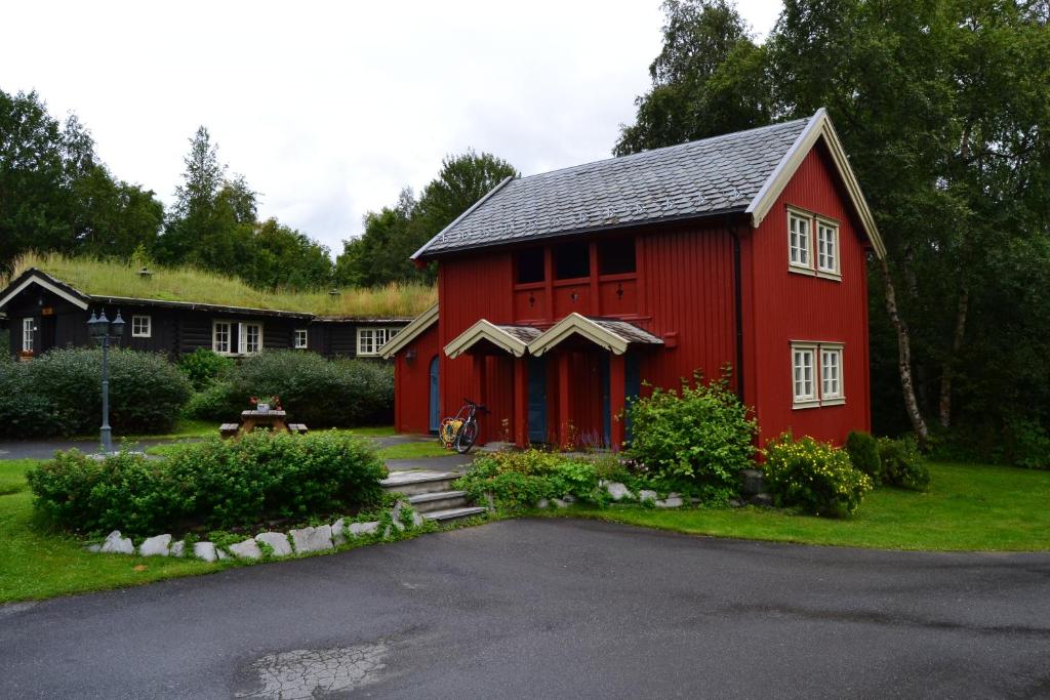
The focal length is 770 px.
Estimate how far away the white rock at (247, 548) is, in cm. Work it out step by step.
Edges: (229, 549), (260, 549)
True size ≈ 33.8 cm
Apparent size = 260 - 229 = 31 px
Depth = focal length * true size / apparent size = 770 * 33.8 / 31 = 839.5 cm
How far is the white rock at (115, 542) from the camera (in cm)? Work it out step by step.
Edges: (101, 546), (135, 548)
True size ≈ 36.3 cm
Apparent size = sqrt((135 - 101)^2 + (548 - 546)^2) = 34 px
Depth = focal length * true size / apparent size = 770 * 36.3 / 34 = 822.1 cm
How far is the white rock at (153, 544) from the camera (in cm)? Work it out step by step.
Edges: (139, 548), (169, 548)
True size ≈ 32.4 cm
Apparent size = 169 - 139 = 30 px
Depth = focal length * true size / apparent size = 770 * 32.4 / 30 = 831.6 cm
